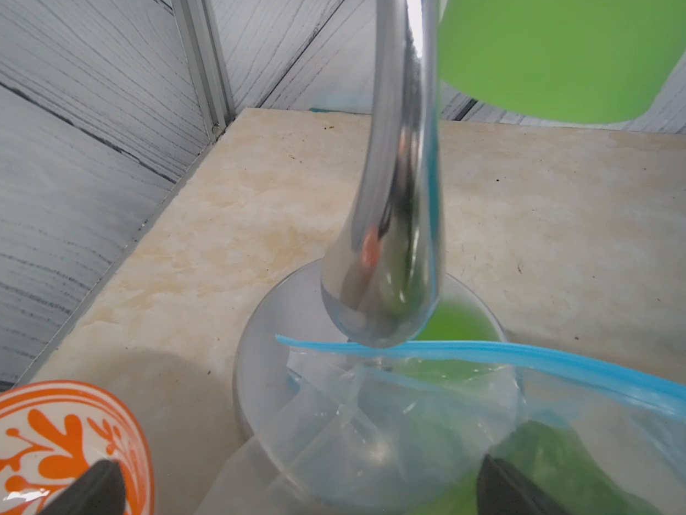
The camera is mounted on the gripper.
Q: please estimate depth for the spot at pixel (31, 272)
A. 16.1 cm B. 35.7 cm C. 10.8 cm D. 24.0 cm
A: D.
